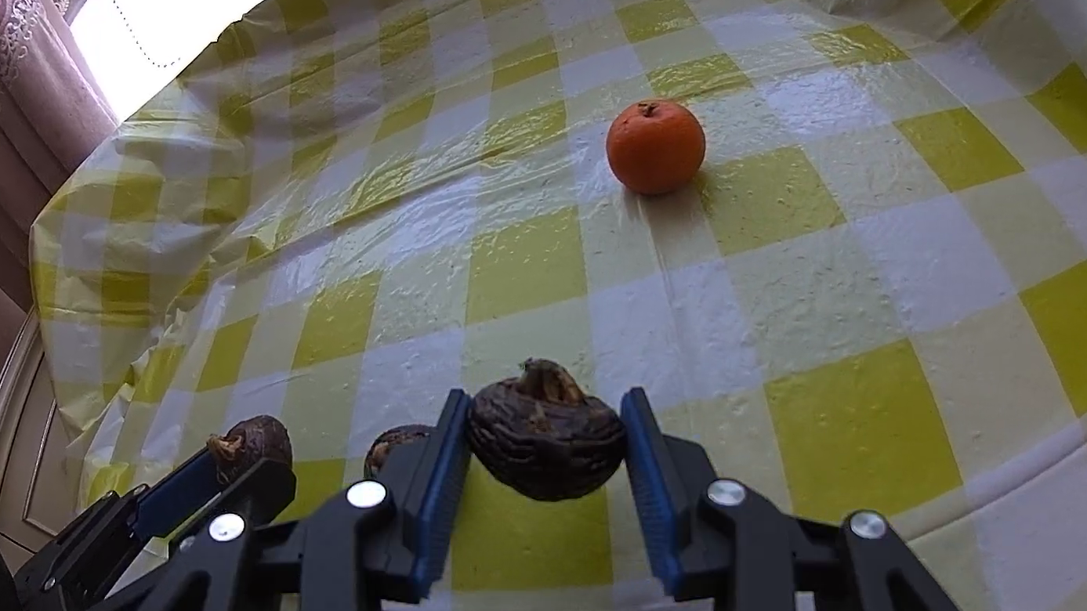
Operator: Would an on-camera flash light the small dark fruit located at column 544, row 439 more strongly than the orange fruit located at column 657, row 142?
(A) yes
(B) no
Robot: (A) yes
Operator: If a depth cutoff kept only the closer of the orange fruit located at column 657, row 142 and the small dark fruit located at column 544, row 439, would the orange fruit located at column 657, row 142 be cut out?
(A) yes
(B) no
Robot: (A) yes
